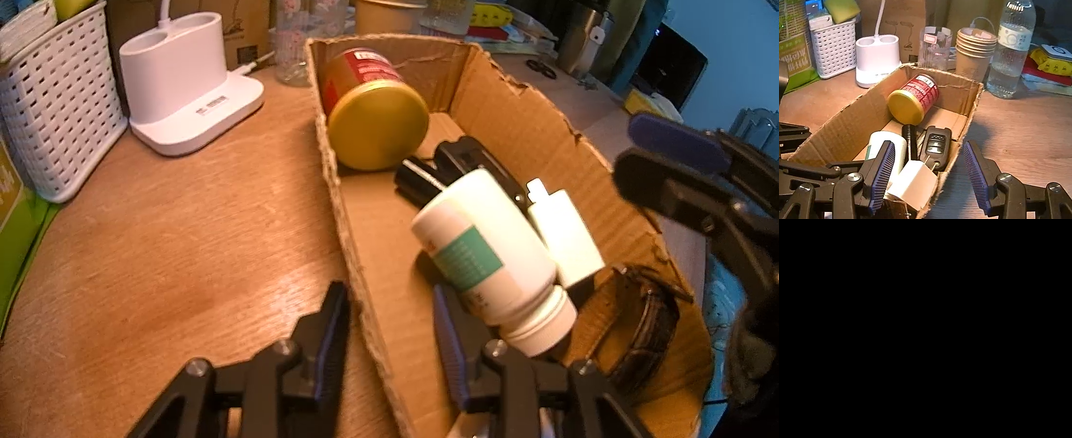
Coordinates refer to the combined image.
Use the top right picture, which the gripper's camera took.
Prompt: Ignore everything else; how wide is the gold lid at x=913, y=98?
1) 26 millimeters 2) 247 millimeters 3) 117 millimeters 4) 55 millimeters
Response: 4

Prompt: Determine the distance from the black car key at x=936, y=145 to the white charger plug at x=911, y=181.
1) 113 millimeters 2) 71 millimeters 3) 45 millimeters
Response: 2

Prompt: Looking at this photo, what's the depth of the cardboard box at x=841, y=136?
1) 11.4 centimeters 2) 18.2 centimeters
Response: 2

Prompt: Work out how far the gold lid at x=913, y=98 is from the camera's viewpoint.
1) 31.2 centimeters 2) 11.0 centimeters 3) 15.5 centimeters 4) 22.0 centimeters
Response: 4

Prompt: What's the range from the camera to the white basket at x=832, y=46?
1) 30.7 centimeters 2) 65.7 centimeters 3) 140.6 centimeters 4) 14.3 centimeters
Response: 1

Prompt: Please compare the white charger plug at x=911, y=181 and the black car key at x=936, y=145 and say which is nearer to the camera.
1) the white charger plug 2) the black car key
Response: 1

